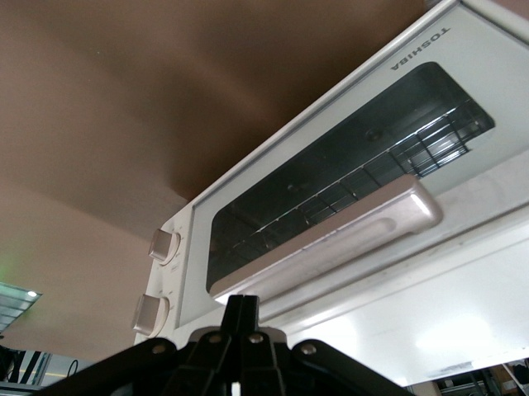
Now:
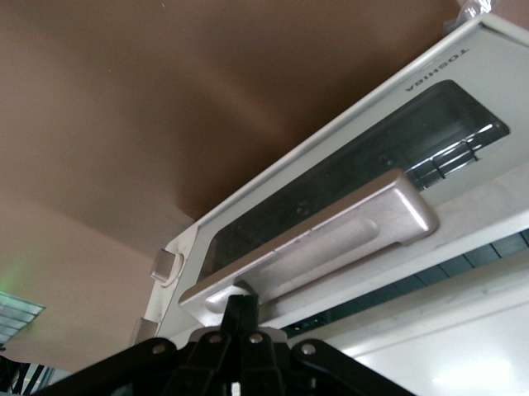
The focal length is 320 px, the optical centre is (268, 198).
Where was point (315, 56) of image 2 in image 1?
[301, 35]
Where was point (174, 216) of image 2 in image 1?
[168, 197]
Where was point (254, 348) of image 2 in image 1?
on the gripper
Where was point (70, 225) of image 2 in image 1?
[63, 211]
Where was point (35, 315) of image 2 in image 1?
[31, 302]
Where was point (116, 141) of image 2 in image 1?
[107, 125]
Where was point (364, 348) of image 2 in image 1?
[356, 305]
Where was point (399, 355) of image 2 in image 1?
[387, 309]
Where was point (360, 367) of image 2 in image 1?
on the gripper
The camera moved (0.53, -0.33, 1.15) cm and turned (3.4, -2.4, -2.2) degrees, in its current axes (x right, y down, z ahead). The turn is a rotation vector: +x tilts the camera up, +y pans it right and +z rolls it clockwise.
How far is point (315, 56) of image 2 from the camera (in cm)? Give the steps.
In image 1: (301, 35)
Lens distortion: small
With the camera's turn undone = (301, 35) rotated by (-3.4, 2.4, 2.2) degrees = (319, 59)
Disparity in x = 319 − 315 = 4 px, too small to triangulate
Estimated depth ≈ 25.5 cm
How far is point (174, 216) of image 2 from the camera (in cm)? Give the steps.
In image 1: (168, 197)
Lens distortion: small
With the camera's turn undone = (168, 197) rotated by (-3.4, 2.4, 2.2) degrees = (182, 212)
Disparity in x = 182 − 174 = 8 px, too small to triangulate
Estimated depth ≈ 38.3 cm
